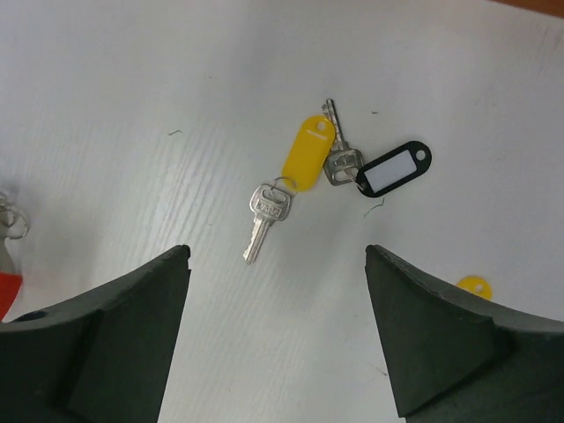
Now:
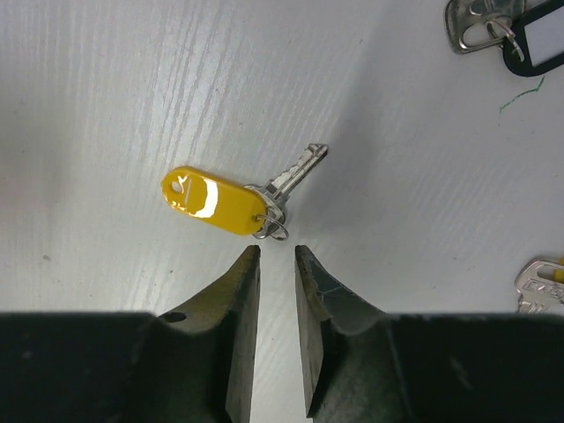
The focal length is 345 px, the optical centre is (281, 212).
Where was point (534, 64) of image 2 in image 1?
[375, 191]
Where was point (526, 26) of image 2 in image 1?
[365, 172]
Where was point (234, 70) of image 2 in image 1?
[206, 193]
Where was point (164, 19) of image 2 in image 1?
[167, 166]
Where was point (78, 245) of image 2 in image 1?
hidden
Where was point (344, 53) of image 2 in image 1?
[270, 184]
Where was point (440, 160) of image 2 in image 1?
[334, 247]
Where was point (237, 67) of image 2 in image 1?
[208, 192]
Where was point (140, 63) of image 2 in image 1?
[150, 189]
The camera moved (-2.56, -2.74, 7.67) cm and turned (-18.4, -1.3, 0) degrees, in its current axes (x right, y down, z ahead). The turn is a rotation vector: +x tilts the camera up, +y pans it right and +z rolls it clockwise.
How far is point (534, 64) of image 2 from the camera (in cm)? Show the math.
In image 1: (375, 191)
Lens distortion: small
With the camera's turn undone = (375, 191) rotated by (18.4, 1.3, 0) degrees = (391, 73)
Shift in x = 391 - 534 = -143 px
Pixels from centre = 391 - 281 = 110 px
Depth = (focal length * move right - pixels from centre * move ahead) / shift = (345 * (-2.56) - 110 * 7.67) / (-143) = (-883.2 - 843.7) / (-143) = -1726.9 / (-143) = 12.1 cm
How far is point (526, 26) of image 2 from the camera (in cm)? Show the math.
In image 1: (365, 172)
Lens distortion: small
With the camera's turn undone = (365, 172) rotated by (18.4, 1.3, 0) degrees = (382, 50)
Shift in x = 382 - 526 = -144 px
Pixels from centre = 382 - 281 = 101 px
Depth = (focal length * move right - pixels from centre * move ahead) / shift = (345 * (-2.56) - 101 * 7.67) / (-144) = (-883.2 - 774.67) / (-144) = -1657.87 / (-144) = 11.5 cm
